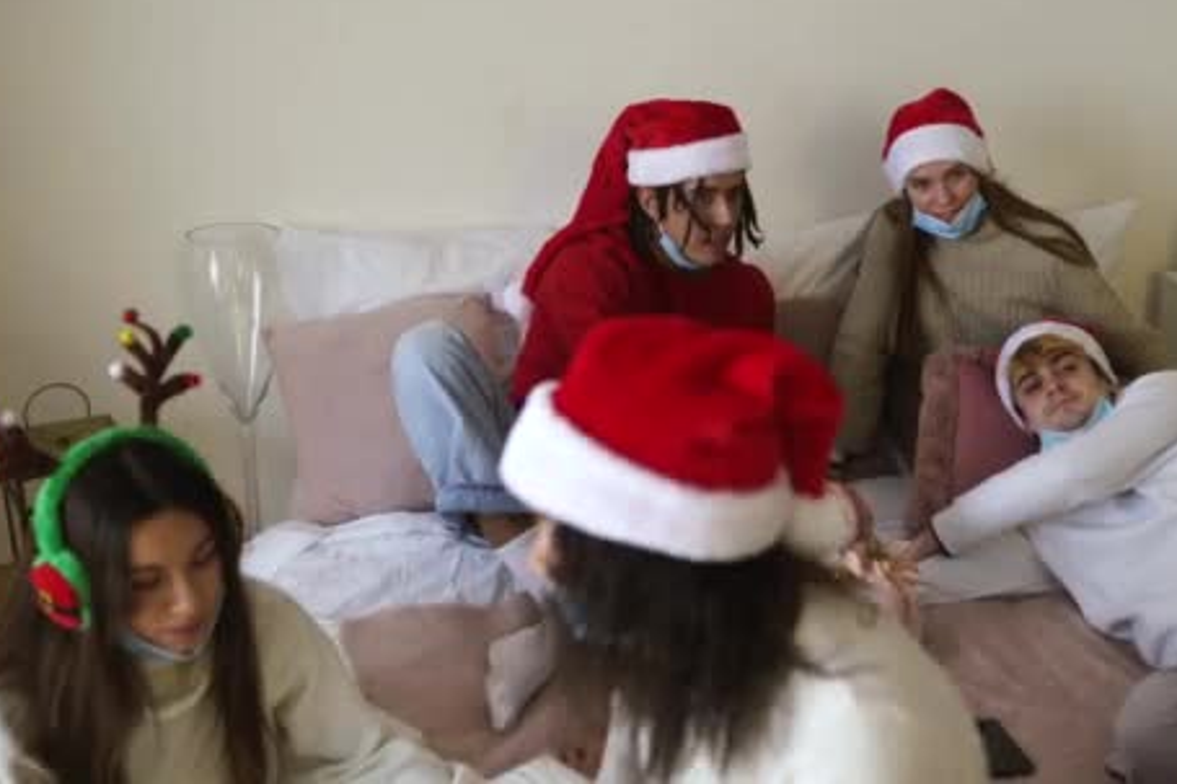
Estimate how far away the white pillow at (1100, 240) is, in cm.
265.0
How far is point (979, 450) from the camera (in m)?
2.172
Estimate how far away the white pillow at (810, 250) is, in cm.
252.1
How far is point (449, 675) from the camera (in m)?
1.782
